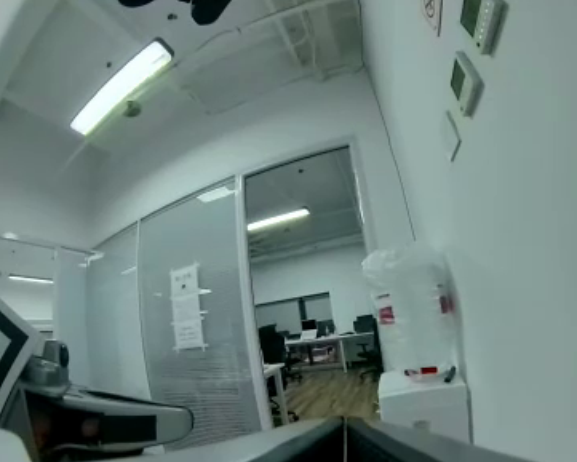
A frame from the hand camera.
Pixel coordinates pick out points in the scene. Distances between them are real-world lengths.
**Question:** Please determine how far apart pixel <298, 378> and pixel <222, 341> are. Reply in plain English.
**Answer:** 3.1 m or so.

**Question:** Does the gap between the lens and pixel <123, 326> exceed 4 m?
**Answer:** no

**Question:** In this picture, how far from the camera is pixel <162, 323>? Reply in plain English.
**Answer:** 2.0 m or so.

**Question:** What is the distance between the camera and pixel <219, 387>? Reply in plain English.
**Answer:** Around 1.6 m.

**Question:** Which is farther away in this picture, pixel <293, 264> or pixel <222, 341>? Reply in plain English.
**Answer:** pixel <293, 264>

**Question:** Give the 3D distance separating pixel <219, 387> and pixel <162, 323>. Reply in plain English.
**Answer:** Straight line: 0.8 m.

